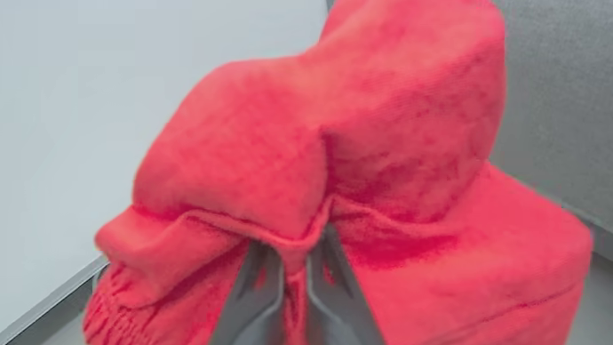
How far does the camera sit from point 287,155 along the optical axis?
9.0cm

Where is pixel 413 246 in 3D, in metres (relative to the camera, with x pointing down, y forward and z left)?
(0.018, 0.102, -0.026)

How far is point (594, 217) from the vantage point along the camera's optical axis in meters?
0.414

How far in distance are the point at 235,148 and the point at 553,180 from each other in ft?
1.392

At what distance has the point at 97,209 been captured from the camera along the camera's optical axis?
1.743ft

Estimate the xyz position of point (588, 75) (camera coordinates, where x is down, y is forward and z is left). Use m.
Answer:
(-0.079, 0.350, -0.228)

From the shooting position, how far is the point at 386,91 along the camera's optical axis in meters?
0.092

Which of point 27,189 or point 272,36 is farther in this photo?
point 272,36

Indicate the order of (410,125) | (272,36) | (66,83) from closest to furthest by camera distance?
(410,125) < (66,83) < (272,36)

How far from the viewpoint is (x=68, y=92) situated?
1.488 ft

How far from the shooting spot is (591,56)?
34.4cm

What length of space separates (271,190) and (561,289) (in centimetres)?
7.6

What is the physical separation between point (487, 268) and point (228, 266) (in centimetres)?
6.1

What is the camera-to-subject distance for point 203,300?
4.13 inches

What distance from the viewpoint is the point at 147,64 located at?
19.75 inches

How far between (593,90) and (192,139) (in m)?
0.370

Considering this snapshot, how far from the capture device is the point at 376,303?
0.095m

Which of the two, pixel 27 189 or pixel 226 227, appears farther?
pixel 27 189

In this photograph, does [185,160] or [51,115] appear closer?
[185,160]

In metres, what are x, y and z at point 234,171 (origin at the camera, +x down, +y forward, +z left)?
(0.000, 0.092, 0.015)

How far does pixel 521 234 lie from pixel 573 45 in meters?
0.315

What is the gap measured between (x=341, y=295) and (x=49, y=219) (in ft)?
1.697

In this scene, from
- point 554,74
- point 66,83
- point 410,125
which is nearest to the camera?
point 410,125
